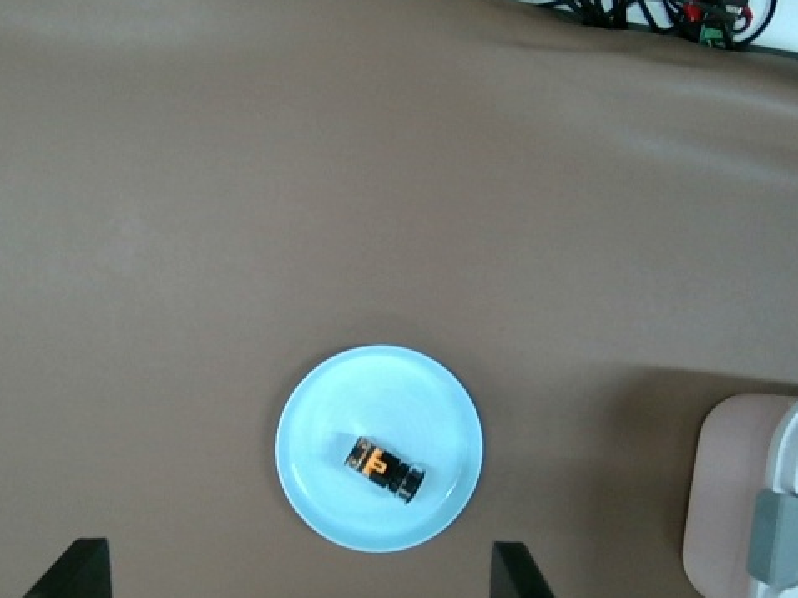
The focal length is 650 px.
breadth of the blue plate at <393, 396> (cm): 18.5
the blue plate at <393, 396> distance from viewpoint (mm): 593
